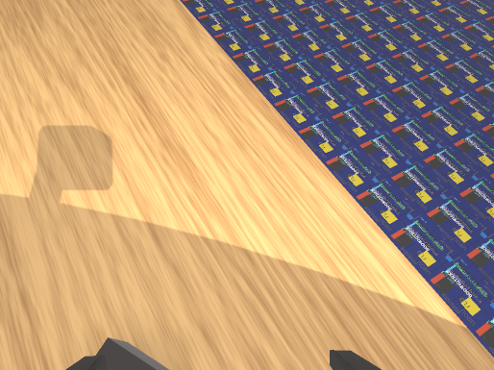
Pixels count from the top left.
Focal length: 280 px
<question>To aim at pixel (47, 223), where should the TCP go, across and up or down?</question>
<answer>Left 14.8 centimetres, up 3.9 centimetres</answer>
<question>How far in the gripper's pointing direction does pixel (242, 270) lie beyond the fingertips?</question>
<answer>12.8 centimetres</answer>
<question>How far should the hand move laterally to line up with pixel (242, 270)?</question>
<answer>Right 2.3 centimetres</answer>
<question>Is pixel (47, 223) beyond where the jaws end up after a 27 centimetres advance along their pointing direction? Reply YES or NO.</question>
<answer>NO</answer>
<question>How far off is pixel (148, 236) from the hand's fingertips?</question>
<answer>15.5 centimetres</answer>
<question>In the tool frame, what's the up-or-down component of the offset to pixel (242, 270) from the tool axis?</question>
<answer>Up 0.1 centimetres</answer>
